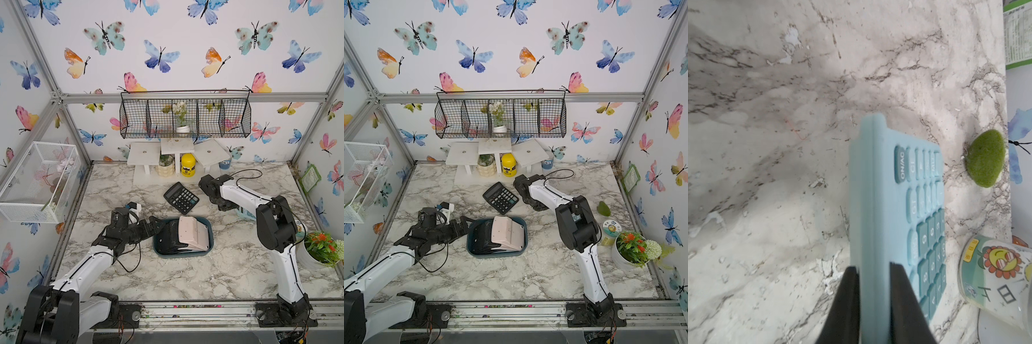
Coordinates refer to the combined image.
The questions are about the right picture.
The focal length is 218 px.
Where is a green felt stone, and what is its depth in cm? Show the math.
Pixel: (985, 158)
Edges: (969, 145), (1004, 168)
Size in pixels = √((1004 − 969)² + (168 − 145)²) = 42 px
Actual size ≈ 5.1 cm
Distance from the camera = focal length × actual size / size in pixels = 218 × 5.1 / 42 = 26.5 cm
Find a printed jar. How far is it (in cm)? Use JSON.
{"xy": [1007, 276], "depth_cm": 24.0}
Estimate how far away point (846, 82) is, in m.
0.17
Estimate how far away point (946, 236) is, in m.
0.26
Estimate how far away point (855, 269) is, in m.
0.09
